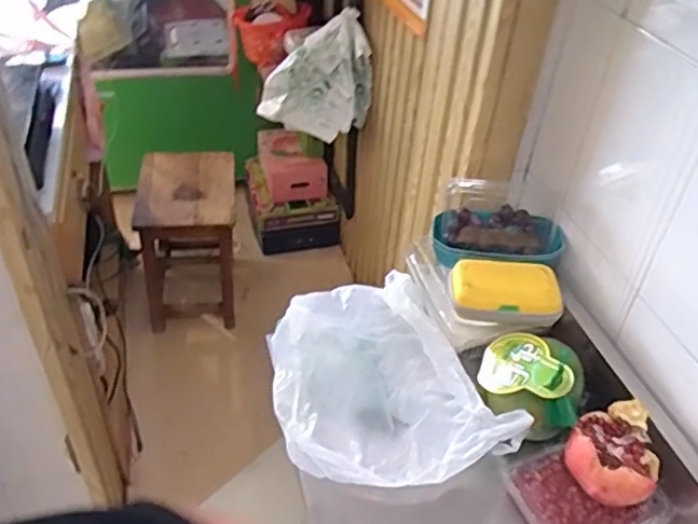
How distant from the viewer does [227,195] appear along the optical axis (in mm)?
1836

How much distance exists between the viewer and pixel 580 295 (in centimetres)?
99.0

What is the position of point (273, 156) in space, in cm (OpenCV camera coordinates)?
(-27.9, -39.2, 235.8)

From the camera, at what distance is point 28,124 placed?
1.14 metres

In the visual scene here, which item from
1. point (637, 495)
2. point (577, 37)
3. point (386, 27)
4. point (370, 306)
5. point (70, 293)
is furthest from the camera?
point (386, 27)

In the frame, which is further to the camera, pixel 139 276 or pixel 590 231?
pixel 139 276

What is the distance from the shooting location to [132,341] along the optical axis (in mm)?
2038

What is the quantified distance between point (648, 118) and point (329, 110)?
47.08 inches

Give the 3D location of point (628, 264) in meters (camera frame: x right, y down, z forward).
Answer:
(0.382, 0.003, 0.862)

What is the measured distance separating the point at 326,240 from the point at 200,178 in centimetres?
55.6

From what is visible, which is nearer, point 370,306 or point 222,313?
point 370,306

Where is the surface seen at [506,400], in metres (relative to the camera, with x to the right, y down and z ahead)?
(0.201, 0.176, 0.812)

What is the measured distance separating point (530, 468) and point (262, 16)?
1697 mm

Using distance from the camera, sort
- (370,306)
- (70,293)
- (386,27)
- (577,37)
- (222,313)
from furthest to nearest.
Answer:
(222,313) → (386,27) → (70,293) → (370,306) → (577,37)

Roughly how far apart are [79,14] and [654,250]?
2.08 m

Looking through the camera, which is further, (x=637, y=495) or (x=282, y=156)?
(x=282, y=156)

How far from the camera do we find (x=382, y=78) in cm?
177.6

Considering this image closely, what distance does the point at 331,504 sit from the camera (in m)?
0.80

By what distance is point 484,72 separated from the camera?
93.0cm

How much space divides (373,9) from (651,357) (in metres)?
1.23

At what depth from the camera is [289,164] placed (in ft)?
7.71

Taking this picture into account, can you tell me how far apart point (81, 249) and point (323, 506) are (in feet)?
2.69

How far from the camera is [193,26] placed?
232.7cm
